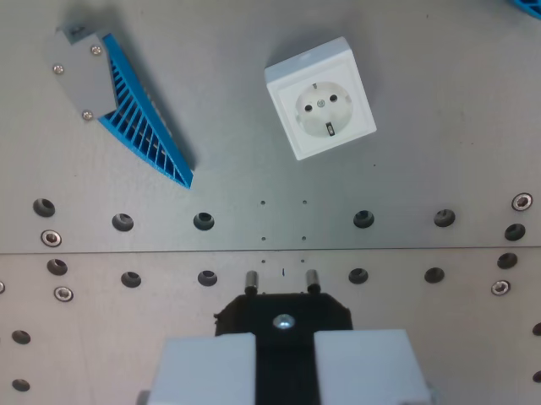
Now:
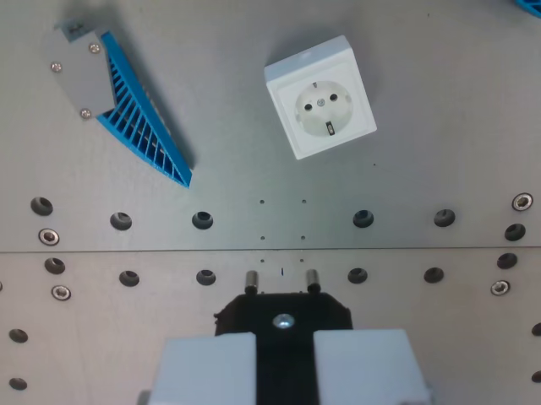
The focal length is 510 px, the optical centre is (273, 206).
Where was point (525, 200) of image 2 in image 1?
[525, 200]
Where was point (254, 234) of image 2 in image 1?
[255, 234]
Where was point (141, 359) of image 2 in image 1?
[143, 360]
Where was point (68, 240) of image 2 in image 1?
[70, 242]
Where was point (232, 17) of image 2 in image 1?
[232, 19]
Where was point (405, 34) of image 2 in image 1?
[404, 35]
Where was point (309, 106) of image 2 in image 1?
[309, 107]
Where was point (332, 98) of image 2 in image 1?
[332, 99]
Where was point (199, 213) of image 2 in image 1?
[201, 214]
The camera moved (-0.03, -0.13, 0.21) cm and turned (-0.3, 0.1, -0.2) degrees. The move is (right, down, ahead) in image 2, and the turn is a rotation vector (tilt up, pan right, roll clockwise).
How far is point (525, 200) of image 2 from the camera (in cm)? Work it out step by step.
In image 1: (525, 200)
Lens distortion: small
With the camera's turn undone = (525, 200) rotated by (0.3, -0.1, 0.2) degrees = (524, 198)
Parallax in y = 198 - 200 = -2 px, too small to triangulate
Depth by eye: about 44.1 cm
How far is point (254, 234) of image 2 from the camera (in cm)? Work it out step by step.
In image 1: (255, 234)
Lens distortion: small
With the camera's turn undone = (255, 234) rotated by (0.3, -0.1, 0.2) degrees = (254, 231)
Parallax in y = 231 - 234 = -3 px, too small to triangulate
Depth by eye: about 45.2 cm
